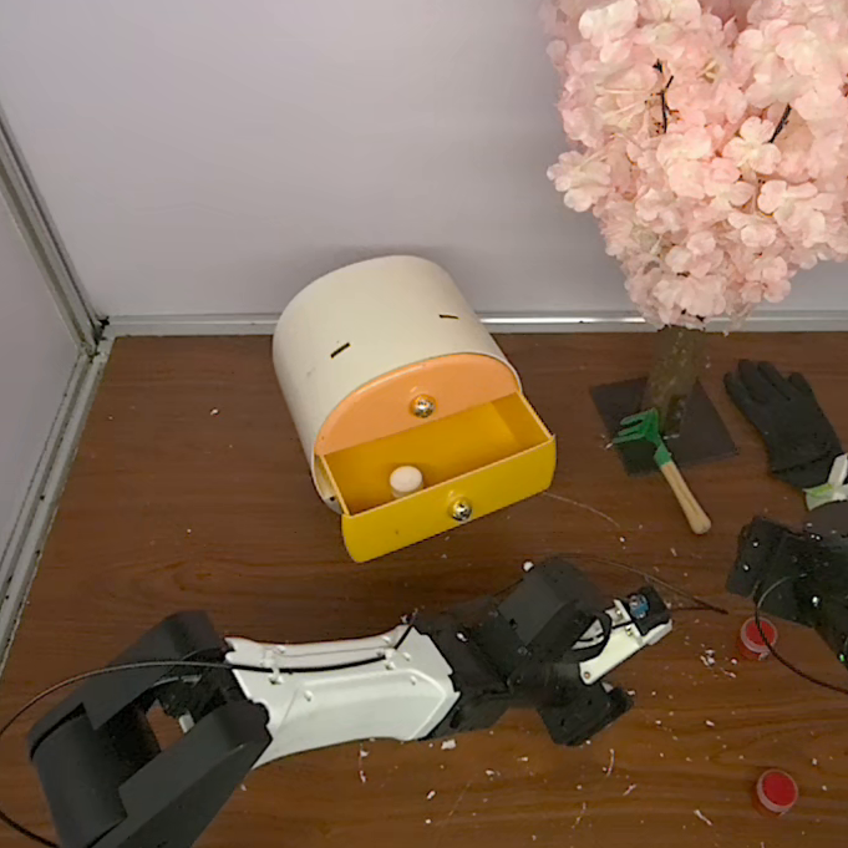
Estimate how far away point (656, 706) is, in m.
0.90
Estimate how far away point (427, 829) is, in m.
0.82
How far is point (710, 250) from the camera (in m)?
0.75
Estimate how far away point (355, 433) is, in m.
0.86
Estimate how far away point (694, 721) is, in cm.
88.5
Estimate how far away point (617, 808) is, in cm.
83.5
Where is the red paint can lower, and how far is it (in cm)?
(777, 788), 81.4 cm
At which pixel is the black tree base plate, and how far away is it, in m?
(697, 433), 1.105 m
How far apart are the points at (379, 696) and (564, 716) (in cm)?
26.5
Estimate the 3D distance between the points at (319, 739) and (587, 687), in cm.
29.4
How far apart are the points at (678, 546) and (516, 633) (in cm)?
39.5
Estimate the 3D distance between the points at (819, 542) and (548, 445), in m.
0.34
